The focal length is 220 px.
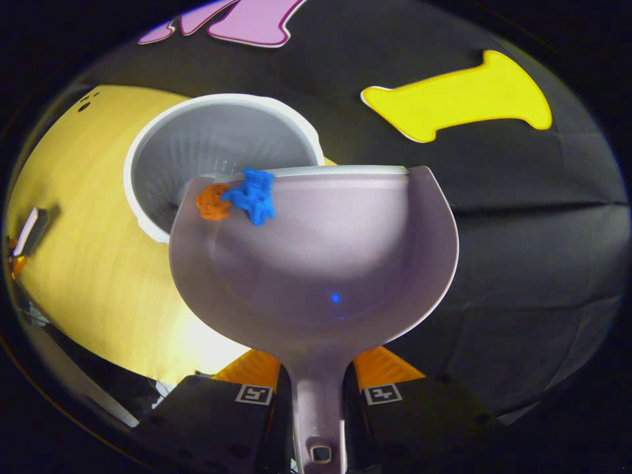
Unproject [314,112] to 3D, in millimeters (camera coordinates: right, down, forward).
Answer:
(-4, -281, 353)

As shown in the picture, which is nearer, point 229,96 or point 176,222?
point 176,222

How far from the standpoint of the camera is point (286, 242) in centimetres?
16.7

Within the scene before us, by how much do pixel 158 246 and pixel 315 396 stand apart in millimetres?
417

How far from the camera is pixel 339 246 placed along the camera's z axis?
0.164 meters

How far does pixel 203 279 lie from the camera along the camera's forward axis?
0.461ft

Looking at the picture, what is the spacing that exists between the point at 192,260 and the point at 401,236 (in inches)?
6.58

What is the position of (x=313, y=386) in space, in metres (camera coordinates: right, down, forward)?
(-0.002, 0.085, 0.081)

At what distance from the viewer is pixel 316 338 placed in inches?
4.74

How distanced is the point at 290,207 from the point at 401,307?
0.121 meters

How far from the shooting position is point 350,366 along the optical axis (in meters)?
0.092

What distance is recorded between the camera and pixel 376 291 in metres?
0.149

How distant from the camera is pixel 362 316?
0.139m

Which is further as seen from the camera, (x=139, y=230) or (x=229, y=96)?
(x=139, y=230)

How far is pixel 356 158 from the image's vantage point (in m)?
0.473

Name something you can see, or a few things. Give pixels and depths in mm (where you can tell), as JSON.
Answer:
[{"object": "blue paper wad", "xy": [251, 194]}, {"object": "broom", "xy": [29, 230]}, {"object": "orange paper wad", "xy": [210, 201]}, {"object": "white ribbed garbage bin", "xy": [210, 149]}, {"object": "pale lilac dustpan", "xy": [329, 263], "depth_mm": 161}]

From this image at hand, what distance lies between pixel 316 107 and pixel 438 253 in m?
0.370
